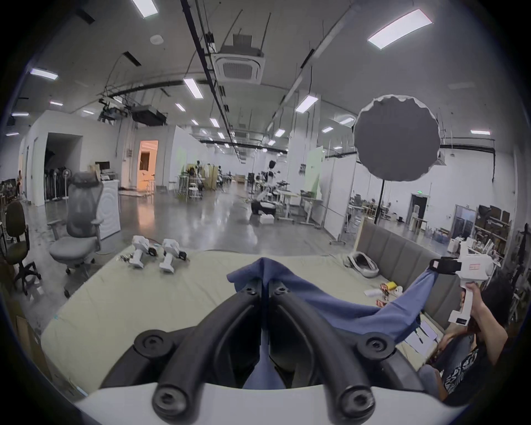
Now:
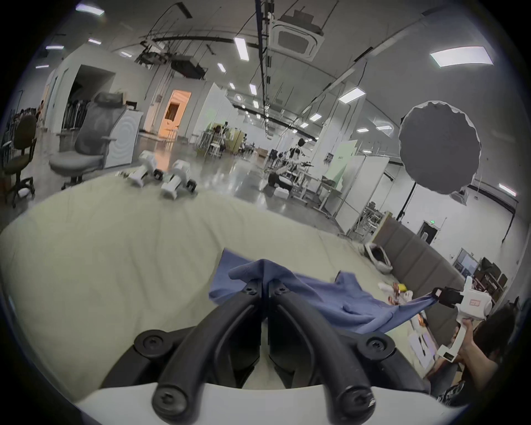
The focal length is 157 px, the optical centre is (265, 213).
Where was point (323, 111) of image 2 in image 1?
[286, 125]
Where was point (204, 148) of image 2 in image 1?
[184, 193]
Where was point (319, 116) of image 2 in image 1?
[283, 131]
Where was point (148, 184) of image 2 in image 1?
[148, 263]
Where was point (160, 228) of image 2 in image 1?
[173, 307]
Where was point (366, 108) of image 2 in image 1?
[324, 108]
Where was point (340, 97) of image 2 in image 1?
[296, 108]
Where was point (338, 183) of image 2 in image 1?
[317, 193]
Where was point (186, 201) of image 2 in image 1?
[182, 272]
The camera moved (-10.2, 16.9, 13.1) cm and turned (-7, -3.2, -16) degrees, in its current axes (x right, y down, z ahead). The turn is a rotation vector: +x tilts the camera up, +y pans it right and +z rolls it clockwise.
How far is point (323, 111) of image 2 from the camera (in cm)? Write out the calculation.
In image 1: (286, 125)
Lens distortion: too large to triangulate
Depth by eye ≈ 597.9 cm
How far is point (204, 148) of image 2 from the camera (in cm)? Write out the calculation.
In image 1: (184, 193)
Lens distortion: too large to triangulate
Depth by eye ≈ 539.5 cm
